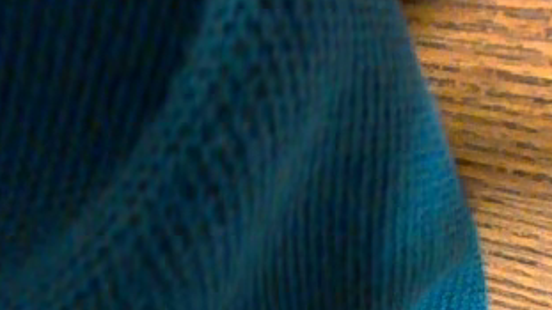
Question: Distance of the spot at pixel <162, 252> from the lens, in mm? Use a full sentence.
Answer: The spot at pixel <162, 252> has a depth from the camera of 68 mm.

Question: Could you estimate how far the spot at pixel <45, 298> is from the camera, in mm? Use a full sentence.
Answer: Seen from the camera, the spot at pixel <45, 298> lies at a depth of 71 mm.

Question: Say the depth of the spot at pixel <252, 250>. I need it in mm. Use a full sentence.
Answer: Relative to the camera, the spot at pixel <252, 250> sits at a depth of 71 mm.

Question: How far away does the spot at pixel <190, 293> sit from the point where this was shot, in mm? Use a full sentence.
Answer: The distance from the camera to the spot at pixel <190, 293> is 70 mm.

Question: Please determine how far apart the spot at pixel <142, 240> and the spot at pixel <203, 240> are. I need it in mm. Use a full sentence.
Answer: Between the spot at pixel <142, 240> and the spot at pixel <203, 240>, the distance is 7 mm.

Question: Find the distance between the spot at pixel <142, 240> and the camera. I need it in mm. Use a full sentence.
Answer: Seen from the camera, the spot at pixel <142, 240> lies at a depth of 67 mm.

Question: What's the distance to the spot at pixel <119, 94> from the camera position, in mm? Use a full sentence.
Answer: From where the picture was taken, the spot at pixel <119, 94> is about 69 mm away.

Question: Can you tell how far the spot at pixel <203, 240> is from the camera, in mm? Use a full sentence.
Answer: The spot at pixel <203, 240> appears at a camera distance of 68 mm.

